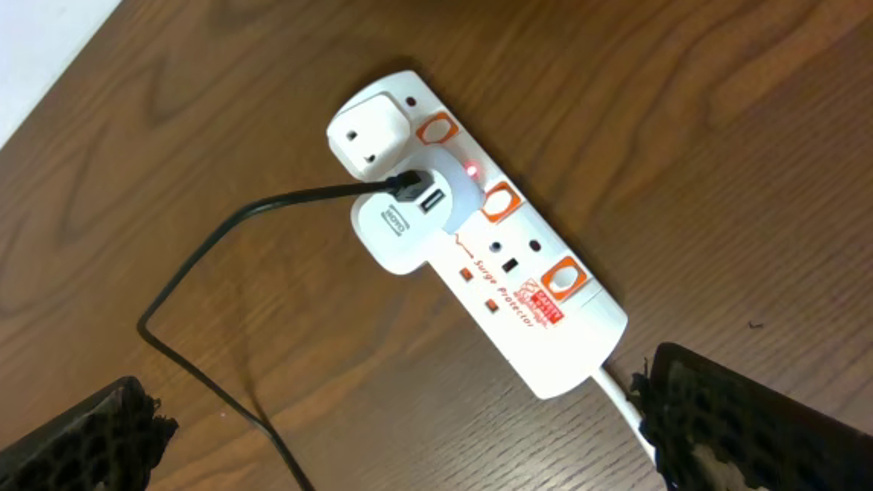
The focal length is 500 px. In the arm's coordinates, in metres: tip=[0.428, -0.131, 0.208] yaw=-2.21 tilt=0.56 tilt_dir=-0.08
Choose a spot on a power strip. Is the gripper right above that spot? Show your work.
Power strip: pixel (529, 292)
Where the gripper would land: (492, 299)
Error right in the picture ≈ 0.020 m
Error up in the picture ≈ 0.005 m
Picture right, in the arm's axes = (cos(yaw), sin(yaw)) = (cos(-2.21), sin(-2.21)) = (-0.597, -0.803)
Picture up, in the arm's axes = (-sin(yaw), cos(yaw)) = (0.803, -0.597)
Move = error right × picture right + error up × picture up = 0.020 × (-0.597, -0.803) + 0.005 × (0.803, -0.597) = (-0.008, -0.019) m
Target = tip + move = (0.428, -0.131) + (-0.008, -0.019) = (0.420, -0.150) m
Distance to move = √((-0.008)² + (-0.019)²) = 0.021 m
Lined up (within 0.02 m)? 0.021 ≥ 0.02, so no
